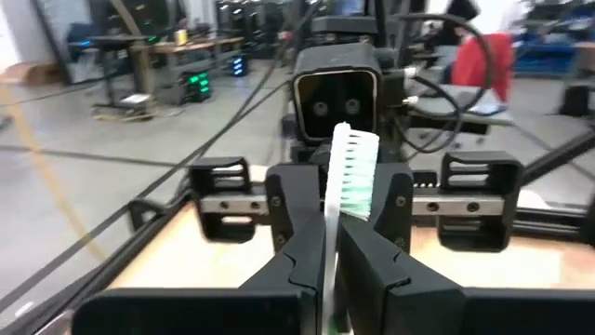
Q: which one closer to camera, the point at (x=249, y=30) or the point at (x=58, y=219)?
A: the point at (x=58, y=219)
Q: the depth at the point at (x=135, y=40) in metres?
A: approximately 3.79 m
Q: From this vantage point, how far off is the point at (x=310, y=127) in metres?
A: approximately 0.19 m
